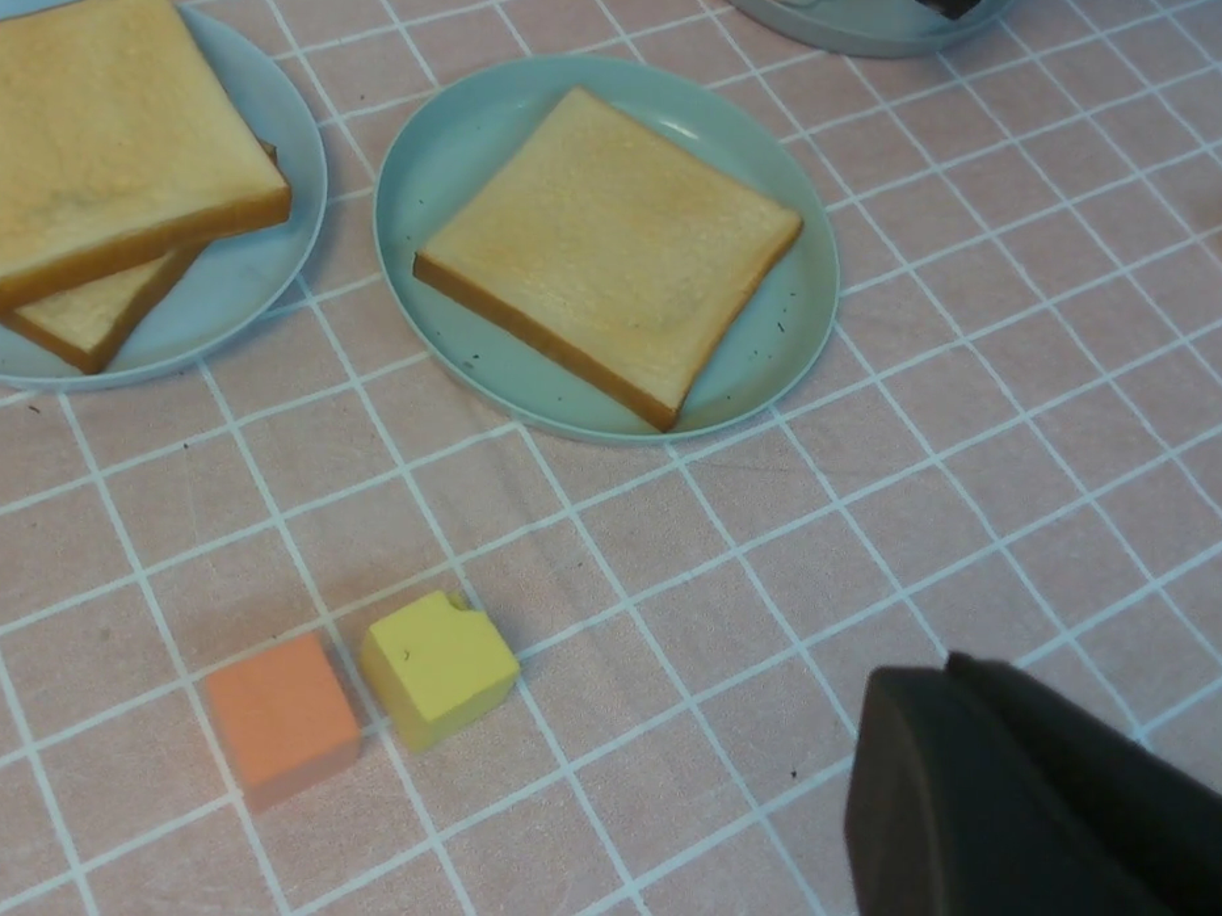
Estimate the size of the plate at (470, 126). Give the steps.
True size ≈ 18.9 cm
Edges: (409, 120), (803, 375)
Size in pixels = √((803 − 409)² + (375 − 120)²) = 469 px
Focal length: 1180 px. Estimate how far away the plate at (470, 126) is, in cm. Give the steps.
Depth = focal length × true size ÷ size in pixels = 1180 × 18.9 ÷ 469 = 47.6 cm
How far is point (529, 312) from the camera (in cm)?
44.6
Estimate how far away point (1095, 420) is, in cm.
50.7
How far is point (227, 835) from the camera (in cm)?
35.3
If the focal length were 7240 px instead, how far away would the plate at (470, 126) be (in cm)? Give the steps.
Depth = focal length × true size ÷ size in pixels = 7240 × 18.9 ÷ 469 = 291.8 cm
